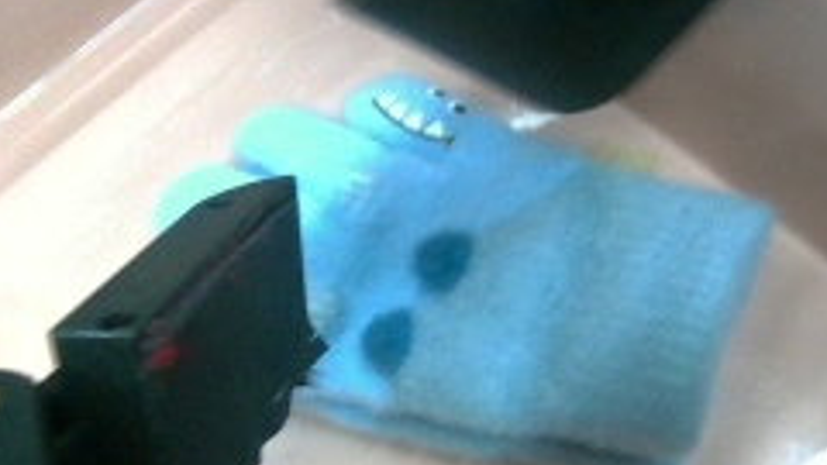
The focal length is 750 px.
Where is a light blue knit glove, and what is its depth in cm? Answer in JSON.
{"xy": [535, 287], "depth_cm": 15.4}
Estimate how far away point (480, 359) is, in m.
0.15
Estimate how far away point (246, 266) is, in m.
0.08
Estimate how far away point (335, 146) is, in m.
0.18
